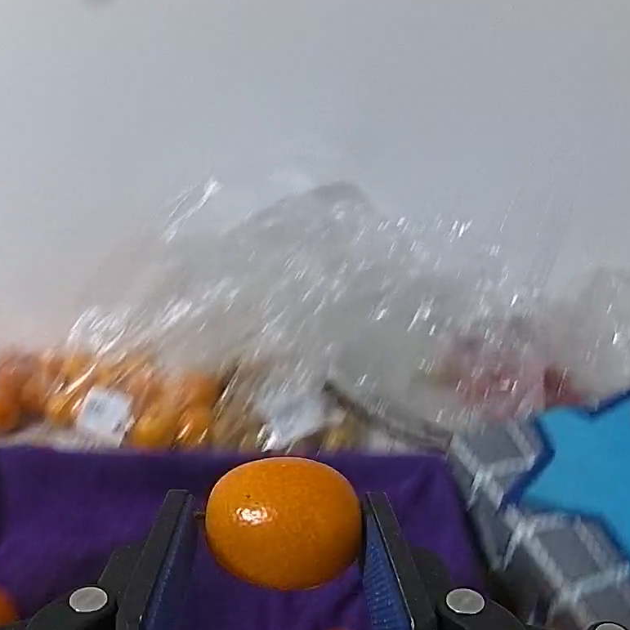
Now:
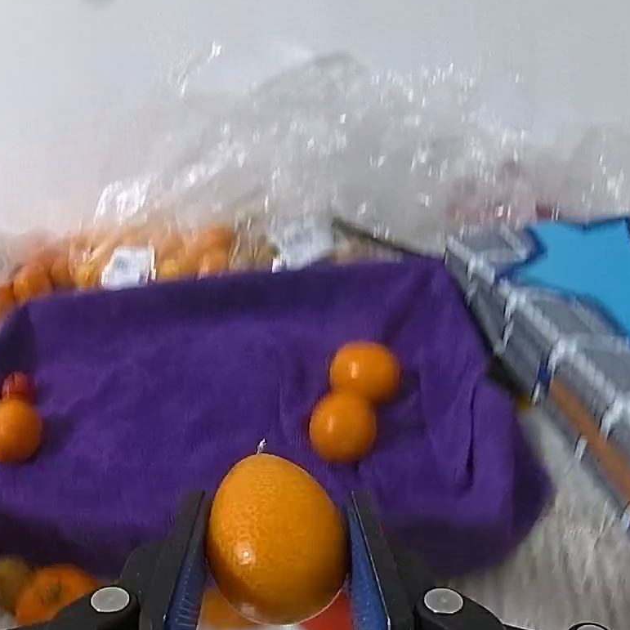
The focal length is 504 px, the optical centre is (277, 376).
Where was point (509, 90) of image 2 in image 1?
[521, 234]
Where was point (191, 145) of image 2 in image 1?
[177, 277]
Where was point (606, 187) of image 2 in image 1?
[612, 342]
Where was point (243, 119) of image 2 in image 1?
[235, 254]
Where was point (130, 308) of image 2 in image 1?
[107, 477]
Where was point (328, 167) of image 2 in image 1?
[324, 320]
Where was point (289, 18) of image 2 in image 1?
[294, 141]
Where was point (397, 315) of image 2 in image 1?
hidden
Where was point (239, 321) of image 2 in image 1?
hidden
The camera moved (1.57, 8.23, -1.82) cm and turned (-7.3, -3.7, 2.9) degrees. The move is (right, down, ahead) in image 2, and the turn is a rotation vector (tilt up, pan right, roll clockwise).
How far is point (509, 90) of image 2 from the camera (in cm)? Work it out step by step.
In image 1: (521, 234)
Lens distortion: too large to triangulate
Estimated depth ≈ 37.7 cm
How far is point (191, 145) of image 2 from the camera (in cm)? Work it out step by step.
In image 1: (177, 277)
Lens distortion: too large to triangulate
Estimated depth ≈ 43.4 cm
